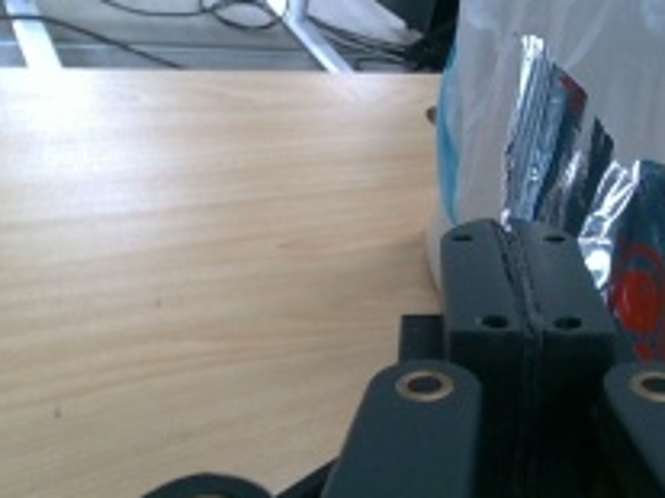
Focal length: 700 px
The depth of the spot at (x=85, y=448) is 306 millimeters.
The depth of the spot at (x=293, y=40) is 2160 millimeters.
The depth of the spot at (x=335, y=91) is 608 millimeters.
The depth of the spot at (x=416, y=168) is 541 millimeters.
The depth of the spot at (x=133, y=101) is 520 millimeters.
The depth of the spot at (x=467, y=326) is 87 millimeters.
